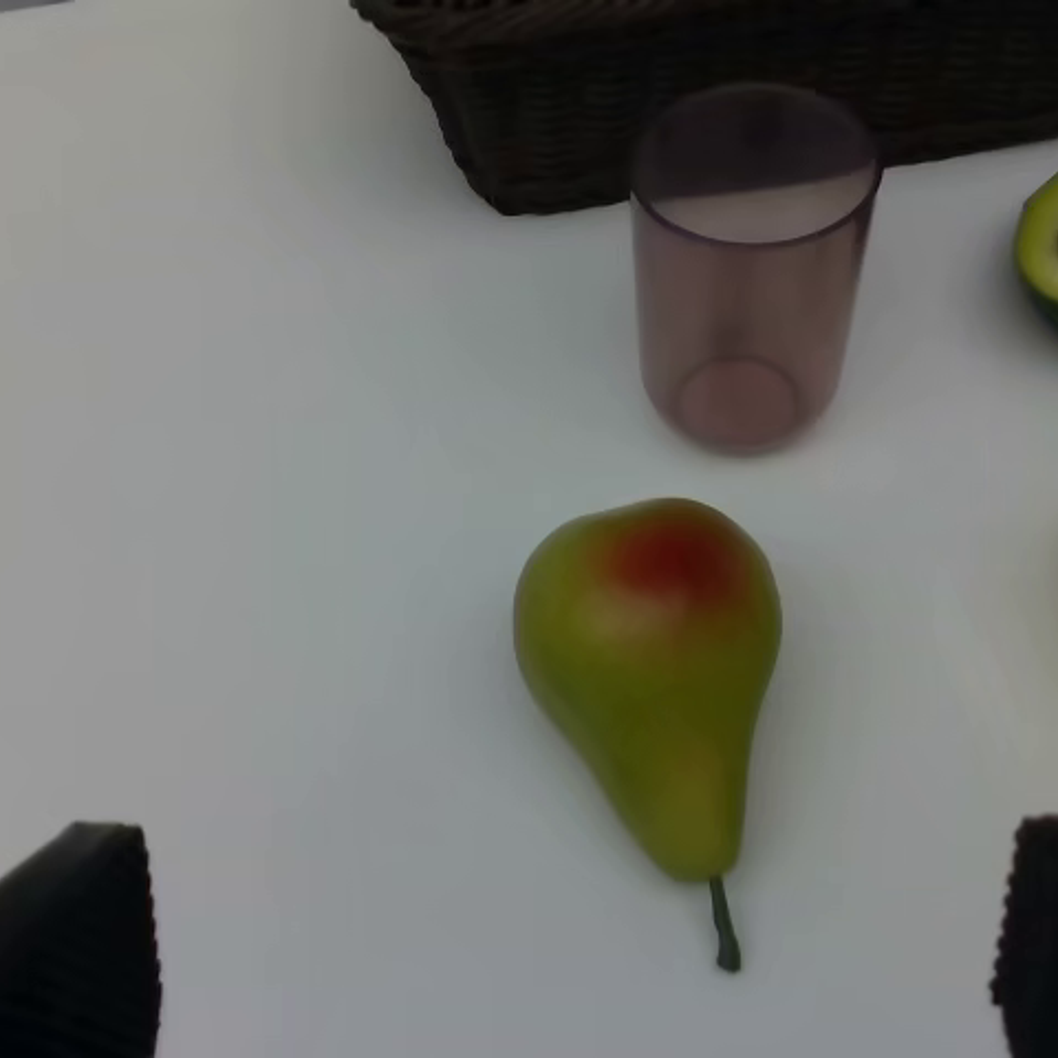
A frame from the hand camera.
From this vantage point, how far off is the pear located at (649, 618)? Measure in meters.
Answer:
about 0.335 m
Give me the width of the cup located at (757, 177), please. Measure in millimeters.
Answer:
about 64 mm
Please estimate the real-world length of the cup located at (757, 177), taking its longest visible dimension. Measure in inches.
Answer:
about 4.3 in
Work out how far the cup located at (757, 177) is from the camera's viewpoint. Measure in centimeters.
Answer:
about 39.1 cm
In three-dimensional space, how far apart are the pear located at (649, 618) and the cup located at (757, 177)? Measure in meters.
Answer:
about 0.142 m
